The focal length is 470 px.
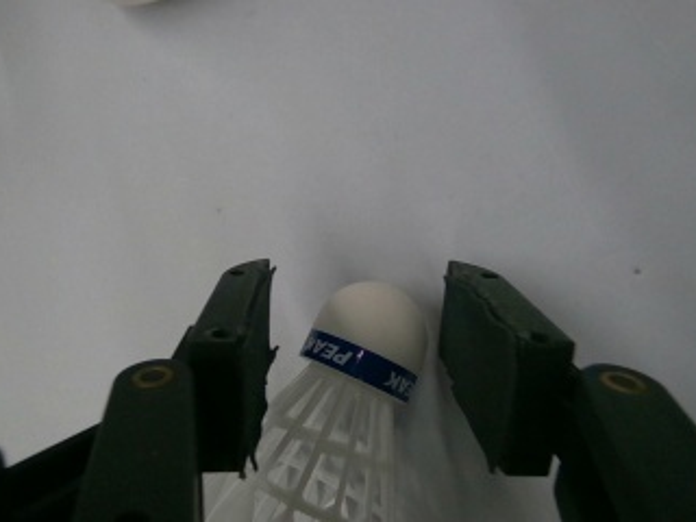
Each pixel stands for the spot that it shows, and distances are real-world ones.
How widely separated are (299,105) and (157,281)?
2.61 inches

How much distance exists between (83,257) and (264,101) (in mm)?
76

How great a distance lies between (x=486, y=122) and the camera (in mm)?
121

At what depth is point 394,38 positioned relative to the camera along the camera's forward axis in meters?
0.128

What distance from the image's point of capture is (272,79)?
0.135 m

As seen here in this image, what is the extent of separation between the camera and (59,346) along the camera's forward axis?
5.65 inches

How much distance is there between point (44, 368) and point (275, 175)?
0.098m

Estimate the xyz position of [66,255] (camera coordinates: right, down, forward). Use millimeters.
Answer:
(-91, -2, 146)

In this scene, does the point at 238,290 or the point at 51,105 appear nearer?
the point at 238,290

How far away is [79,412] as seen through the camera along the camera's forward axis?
140 millimetres

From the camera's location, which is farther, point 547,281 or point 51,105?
point 51,105

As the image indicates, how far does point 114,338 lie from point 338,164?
0.281 feet

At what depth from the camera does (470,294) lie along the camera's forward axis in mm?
84

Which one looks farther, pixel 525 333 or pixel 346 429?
pixel 346 429

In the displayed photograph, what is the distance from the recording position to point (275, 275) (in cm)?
12.9

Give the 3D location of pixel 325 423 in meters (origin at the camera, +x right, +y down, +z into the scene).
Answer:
(-0.005, 0.033, 0.097)

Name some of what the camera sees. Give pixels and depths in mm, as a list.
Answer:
- shuttlecock (357, 359): 96 mm

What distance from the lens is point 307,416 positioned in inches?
3.76
